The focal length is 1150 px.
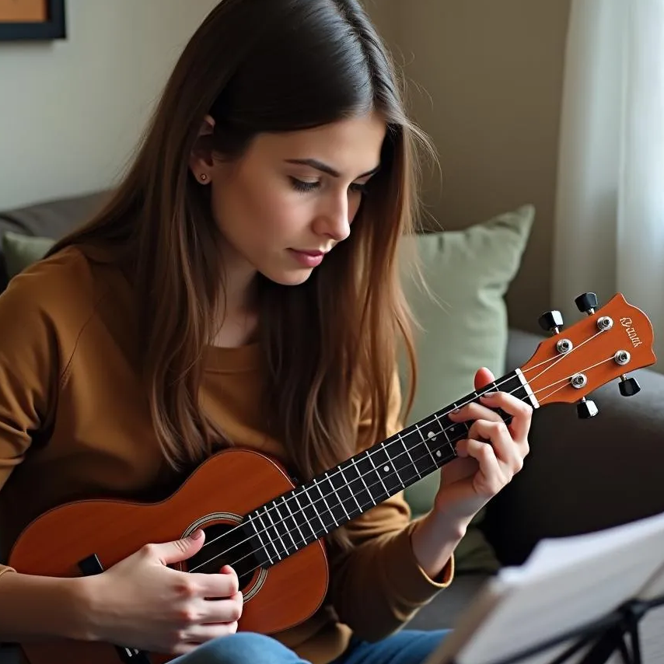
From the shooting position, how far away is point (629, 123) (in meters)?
1.77

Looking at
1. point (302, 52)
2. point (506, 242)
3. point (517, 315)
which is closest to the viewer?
point (302, 52)

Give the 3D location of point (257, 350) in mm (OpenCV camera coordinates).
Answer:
(-90, 22, 1395)

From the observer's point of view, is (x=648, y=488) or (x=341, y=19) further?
(x=648, y=488)

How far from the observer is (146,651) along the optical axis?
1234 millimetres

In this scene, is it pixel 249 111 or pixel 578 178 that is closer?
pixel 249 111

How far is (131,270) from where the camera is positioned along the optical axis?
1.33 m

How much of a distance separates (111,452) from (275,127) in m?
0.40

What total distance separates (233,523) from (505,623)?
0.60m

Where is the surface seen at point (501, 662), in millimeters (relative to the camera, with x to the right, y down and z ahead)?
(113, 221, 768)

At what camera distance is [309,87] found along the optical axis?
1.21 m

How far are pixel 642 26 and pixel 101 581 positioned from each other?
44.9 inches

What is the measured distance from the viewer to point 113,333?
1302 millimetres

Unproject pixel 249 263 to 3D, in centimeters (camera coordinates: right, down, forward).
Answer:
(-10, -8, 138)

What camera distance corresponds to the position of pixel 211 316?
1.33 metres

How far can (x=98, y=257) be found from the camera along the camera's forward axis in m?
1.32

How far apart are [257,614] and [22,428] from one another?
0.34 m

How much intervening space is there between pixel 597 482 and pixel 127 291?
0.73 metres

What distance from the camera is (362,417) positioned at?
148 cm

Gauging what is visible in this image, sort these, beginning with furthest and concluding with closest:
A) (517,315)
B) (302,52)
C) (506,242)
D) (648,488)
(517,315), (506,242), (648,488), (302,52)

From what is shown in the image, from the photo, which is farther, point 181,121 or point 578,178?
point 578,178

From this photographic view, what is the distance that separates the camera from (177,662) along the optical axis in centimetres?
109

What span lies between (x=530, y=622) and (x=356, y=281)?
0.72 metres
